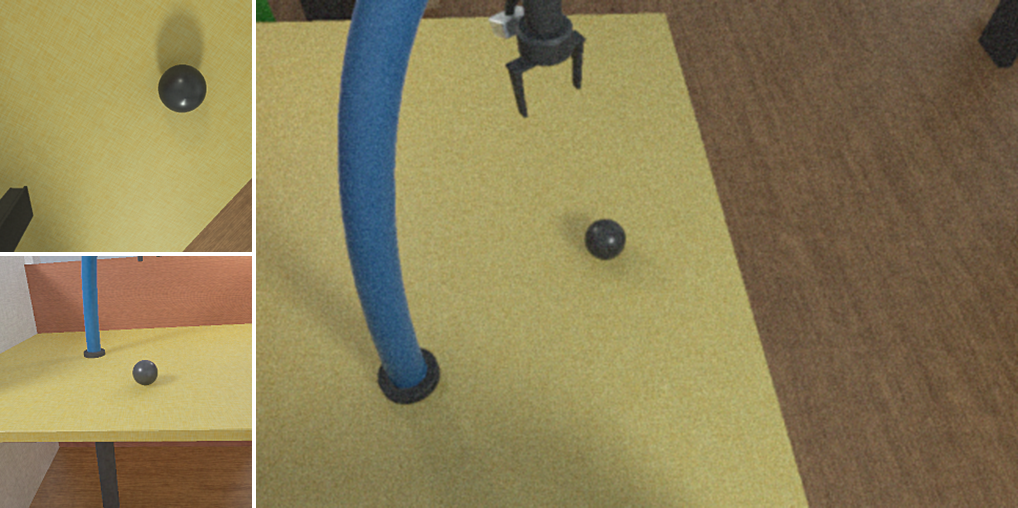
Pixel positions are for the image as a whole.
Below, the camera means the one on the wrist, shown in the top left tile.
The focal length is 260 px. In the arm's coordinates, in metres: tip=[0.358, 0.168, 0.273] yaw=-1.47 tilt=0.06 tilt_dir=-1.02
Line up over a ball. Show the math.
Ball: at (182, 88)
Spot straight below the gripper: (143, 43)
Error right in the picture ≈ 0.053 m
Error up in the picture ≈ -0.050 m
Picture right, in the arm's axes = (cos(yaw), sin(yaw)) = (cos(-1.47), sin(-1.47)) = (0.101, -0.995)
Picture up, in the arm's axes = (-sin(yaw), cos(yaw)) = (0.995, 0.101)
Move = error right * picture right + error up * picture up = 0.053 * (0.101, -0.995) + (-0.050) * (0.995, 0.101) = (-0.044, -0.058) m
Target = tip + move = (0.358, 0.168) + (-0.044, -0.058) = (0.314, 0.110) m
Distance to move = sqrt((-0.044)^2 + (-0.058)^2) = 0.073 m
Lined up to begin with (within 0.02 m)? 0.073 >= 0.02, so no
